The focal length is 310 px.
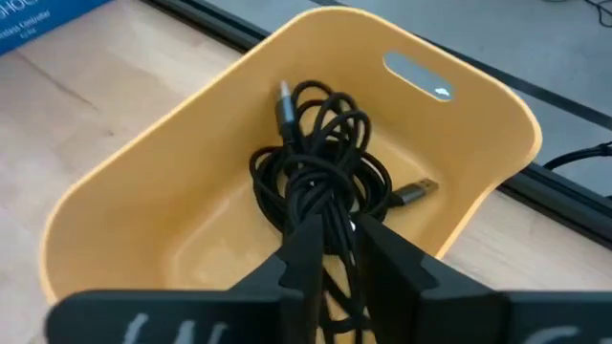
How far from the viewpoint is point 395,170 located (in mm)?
217

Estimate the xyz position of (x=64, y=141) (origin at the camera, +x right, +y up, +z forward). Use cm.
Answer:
(-19.0, 2.5, 23.9)

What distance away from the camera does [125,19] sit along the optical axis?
304 millimetres

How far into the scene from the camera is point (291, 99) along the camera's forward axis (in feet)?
0.623

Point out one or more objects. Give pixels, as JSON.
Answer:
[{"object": "black USB-C cables", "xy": [320, 172]}]

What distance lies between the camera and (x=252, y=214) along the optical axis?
20.5 centimetres

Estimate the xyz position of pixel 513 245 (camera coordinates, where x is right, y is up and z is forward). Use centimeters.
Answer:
(13.2, -4.5, 19.7)

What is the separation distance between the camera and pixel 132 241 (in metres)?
0.165

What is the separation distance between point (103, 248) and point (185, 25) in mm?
236

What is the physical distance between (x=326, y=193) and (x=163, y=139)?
0.284 feet

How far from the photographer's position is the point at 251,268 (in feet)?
0.622

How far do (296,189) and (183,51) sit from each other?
200 mm

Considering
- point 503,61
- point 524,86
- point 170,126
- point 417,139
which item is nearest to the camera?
point 170,126

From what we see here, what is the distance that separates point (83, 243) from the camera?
13.7 centimetres

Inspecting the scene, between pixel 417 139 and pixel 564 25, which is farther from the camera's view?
pixel 564 25

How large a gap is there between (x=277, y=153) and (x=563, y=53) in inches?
71.35

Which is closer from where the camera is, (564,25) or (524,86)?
(524,86)

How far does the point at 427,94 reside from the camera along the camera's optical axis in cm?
18.6
